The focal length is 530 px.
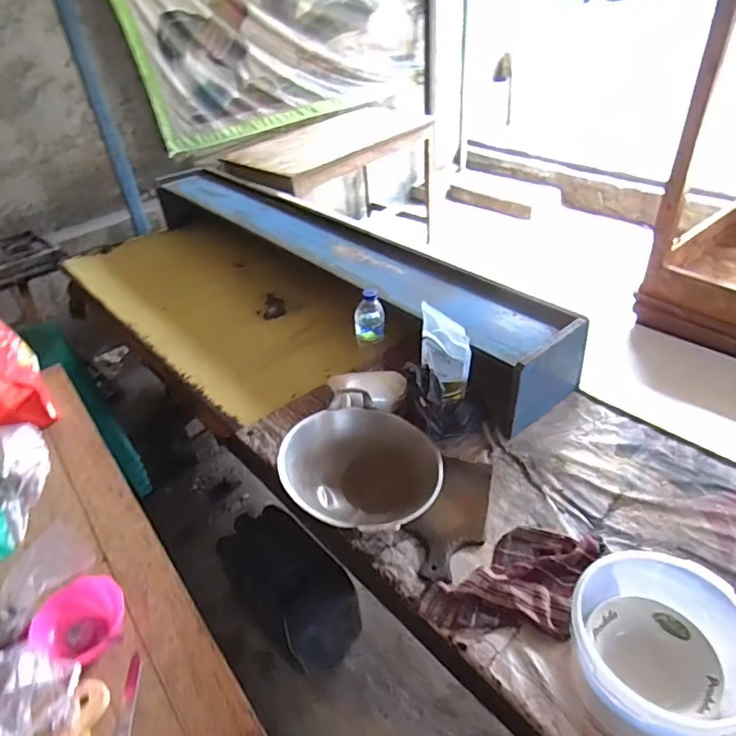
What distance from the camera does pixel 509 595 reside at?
0.801 m

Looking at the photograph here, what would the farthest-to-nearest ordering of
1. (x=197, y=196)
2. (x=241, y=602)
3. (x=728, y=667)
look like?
(x=197, y=196) > (x=241, y=602) > (x=728, y=667)

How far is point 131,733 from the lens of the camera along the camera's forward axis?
693mm

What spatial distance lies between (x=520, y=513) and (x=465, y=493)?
0.101 meters

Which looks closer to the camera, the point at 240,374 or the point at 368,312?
the point at 368,312

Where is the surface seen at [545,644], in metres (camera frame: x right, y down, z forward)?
(0.253, 0.394, 0.754)

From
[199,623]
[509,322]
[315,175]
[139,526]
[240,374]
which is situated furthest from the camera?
[315,175]

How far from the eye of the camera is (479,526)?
36.06 inches

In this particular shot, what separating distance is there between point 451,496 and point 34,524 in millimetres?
780

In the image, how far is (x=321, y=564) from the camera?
1460 millimetres

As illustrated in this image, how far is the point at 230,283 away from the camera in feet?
5.747

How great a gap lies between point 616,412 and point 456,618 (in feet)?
1.981

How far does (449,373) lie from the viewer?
102.6 cm

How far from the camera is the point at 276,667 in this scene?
1468 millimetres

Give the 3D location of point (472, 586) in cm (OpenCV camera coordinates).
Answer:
(15.8, 33.1, 80.2)

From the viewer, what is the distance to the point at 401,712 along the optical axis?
1.386 meters

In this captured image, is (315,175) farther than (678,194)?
Yes

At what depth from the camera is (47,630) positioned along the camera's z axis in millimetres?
785

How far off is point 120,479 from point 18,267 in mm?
1614

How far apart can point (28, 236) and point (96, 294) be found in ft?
2.919

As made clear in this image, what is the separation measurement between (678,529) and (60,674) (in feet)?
3.115

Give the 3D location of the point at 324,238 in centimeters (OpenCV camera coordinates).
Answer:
(-12.6, -37.7, 154.4)

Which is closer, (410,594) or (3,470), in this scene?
(410,594)
